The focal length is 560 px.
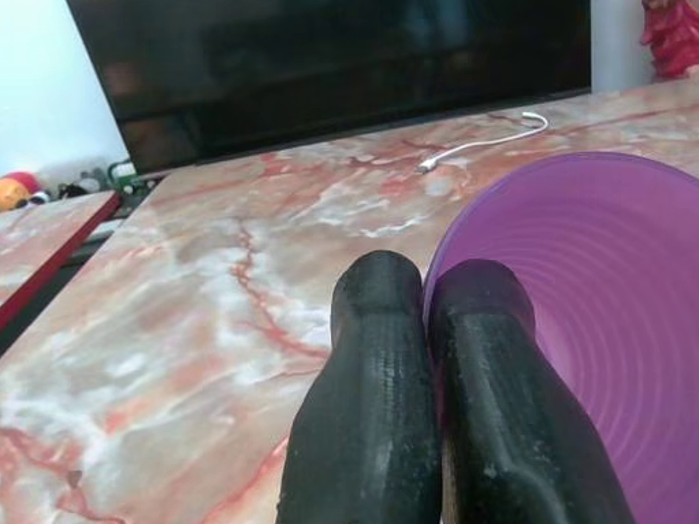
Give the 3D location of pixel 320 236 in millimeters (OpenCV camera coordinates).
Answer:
(-28, -26, 561)

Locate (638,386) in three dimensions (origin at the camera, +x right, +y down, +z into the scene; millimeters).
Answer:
(67, 29, 125)

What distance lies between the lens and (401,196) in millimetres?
614

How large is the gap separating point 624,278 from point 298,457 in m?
0.093

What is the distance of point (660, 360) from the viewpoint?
0.398 ft

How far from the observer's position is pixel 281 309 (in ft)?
1.474

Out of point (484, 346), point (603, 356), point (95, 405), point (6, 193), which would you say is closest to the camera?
point (484, 346)

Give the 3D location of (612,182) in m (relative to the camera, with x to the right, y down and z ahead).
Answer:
(0.054, -0.016, 0.112)

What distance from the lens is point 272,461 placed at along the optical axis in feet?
1.016

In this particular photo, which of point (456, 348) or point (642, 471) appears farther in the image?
point (642, 471)

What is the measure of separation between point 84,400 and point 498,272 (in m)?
0.380

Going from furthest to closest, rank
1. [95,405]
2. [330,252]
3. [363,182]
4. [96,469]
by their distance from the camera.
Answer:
[363,182] → [330,252] → [95,405] → [96,469]

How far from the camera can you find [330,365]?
7.5 cm

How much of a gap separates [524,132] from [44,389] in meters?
0.614

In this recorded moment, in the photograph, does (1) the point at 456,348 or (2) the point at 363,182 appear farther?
(2) the point at 363,182

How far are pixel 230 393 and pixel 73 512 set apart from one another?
0.346 feet

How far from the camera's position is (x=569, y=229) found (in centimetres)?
12.5

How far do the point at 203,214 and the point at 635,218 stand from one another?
2.070 feet

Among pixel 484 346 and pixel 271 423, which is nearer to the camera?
pixel 484 346

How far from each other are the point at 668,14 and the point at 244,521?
1263 mm

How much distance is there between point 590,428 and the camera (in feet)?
0.210

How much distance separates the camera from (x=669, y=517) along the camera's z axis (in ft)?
0.334

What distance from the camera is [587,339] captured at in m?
0.136
